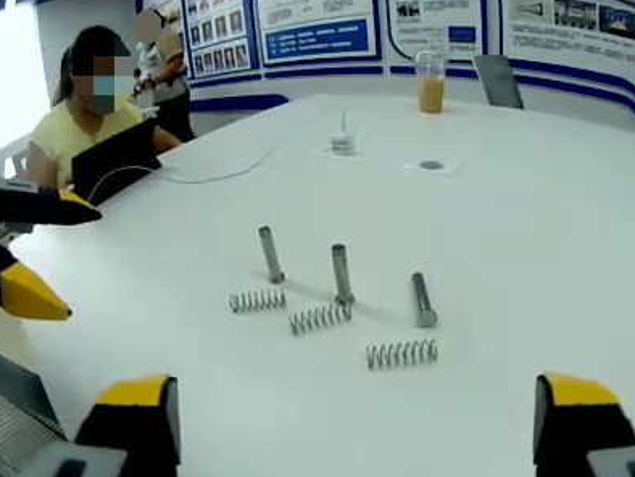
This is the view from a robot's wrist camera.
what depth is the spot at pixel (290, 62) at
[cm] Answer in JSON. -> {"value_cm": 261.1}
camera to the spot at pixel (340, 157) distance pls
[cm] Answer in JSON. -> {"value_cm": 61.4}
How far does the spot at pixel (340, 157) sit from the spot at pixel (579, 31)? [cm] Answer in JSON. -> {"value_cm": 188.2}
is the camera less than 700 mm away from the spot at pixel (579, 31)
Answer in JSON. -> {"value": false}
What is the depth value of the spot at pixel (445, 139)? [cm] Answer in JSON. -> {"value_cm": 64.6}
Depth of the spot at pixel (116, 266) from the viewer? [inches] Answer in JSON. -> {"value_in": 15.7}
